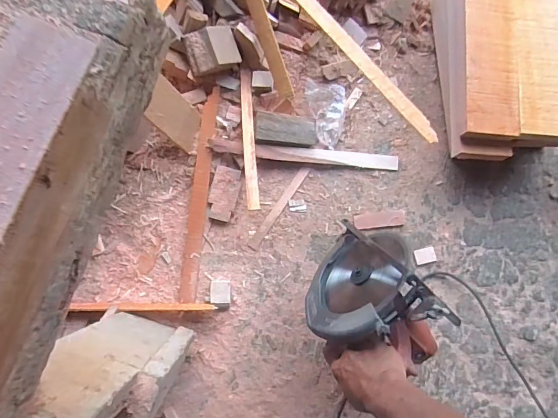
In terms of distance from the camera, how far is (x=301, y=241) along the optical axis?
852 millimetres

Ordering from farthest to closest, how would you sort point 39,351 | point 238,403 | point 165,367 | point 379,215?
1. point 379,215
2. point 238,403
3. point 165,367
4. point 39,351

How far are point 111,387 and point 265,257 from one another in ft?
1.440

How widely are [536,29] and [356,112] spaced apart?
0.384 m

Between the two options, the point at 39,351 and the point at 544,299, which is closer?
the point at 39,351

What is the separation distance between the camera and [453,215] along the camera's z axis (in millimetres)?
881

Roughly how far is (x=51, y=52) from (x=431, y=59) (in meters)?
0.951

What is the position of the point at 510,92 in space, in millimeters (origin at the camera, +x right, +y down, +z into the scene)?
(455, -229, 789)

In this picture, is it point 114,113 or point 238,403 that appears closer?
point 114,113

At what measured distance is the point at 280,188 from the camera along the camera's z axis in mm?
862

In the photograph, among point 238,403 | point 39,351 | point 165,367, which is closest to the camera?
point 39,351

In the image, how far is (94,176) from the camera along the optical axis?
21.9cm

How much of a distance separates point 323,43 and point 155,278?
0.615 metres

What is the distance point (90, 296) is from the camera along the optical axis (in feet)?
2.552

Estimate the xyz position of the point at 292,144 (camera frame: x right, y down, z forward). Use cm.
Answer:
(2.9, -13.7, 85.7)

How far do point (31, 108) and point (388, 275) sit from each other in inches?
20.92

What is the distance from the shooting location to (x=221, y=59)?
80.5 cm

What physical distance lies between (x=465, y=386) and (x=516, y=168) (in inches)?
19.24

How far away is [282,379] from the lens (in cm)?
80.8

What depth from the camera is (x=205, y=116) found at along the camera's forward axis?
83.7cm

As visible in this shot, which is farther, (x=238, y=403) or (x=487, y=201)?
(x=487, y=201)

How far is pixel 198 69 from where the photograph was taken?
804mm

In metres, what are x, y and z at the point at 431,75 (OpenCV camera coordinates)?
(0.356, -0.311, 0.934)
